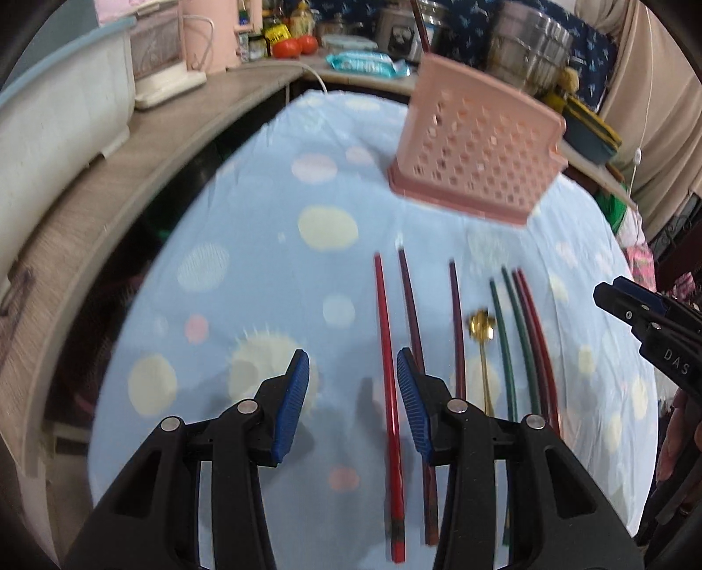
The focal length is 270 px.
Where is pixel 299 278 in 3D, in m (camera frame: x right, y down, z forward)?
(-0.040, -0.005, 0.202)

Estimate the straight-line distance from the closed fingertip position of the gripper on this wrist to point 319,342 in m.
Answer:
0.05

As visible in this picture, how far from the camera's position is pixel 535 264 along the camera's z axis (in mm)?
250

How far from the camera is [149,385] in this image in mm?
141

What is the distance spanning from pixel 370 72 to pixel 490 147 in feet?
1.57

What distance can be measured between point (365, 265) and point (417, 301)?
51mm

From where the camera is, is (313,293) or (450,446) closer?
(450,446)

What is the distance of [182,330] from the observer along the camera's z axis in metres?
0.17

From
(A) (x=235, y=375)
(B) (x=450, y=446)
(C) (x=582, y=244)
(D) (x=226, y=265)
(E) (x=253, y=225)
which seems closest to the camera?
(B) (x=450, y=446)

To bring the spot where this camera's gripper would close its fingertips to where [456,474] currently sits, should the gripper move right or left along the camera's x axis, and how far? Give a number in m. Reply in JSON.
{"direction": "right", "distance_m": 0.026}

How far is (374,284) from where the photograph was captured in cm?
20.9

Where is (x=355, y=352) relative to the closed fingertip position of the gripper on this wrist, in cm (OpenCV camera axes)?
(0.2, 1.2, 4.8)

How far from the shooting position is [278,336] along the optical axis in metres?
0.18

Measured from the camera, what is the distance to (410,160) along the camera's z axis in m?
0.24

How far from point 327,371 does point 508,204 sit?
0.26 meters

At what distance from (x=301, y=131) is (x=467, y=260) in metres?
0.26

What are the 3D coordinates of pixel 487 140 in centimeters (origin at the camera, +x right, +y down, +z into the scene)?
(12.5, -13.2, 19.9)

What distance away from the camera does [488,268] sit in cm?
23.4

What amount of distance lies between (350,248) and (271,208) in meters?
0.09

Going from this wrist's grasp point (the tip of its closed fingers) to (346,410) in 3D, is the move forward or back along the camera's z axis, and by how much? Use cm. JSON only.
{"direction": "forward", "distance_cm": 2.7}

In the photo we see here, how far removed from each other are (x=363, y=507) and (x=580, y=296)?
0.32 metres

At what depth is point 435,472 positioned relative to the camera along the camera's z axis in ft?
0.46

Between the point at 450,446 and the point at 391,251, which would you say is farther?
the point at 391,251

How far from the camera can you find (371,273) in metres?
0.21

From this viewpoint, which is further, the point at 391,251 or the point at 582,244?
the point at 582,244

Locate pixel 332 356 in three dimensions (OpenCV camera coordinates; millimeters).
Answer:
(-13, 48, 175)

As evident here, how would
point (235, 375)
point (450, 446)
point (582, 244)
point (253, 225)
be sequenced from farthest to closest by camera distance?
point (582, 244), point (253, 225), point (235, 375), point (450, 446)
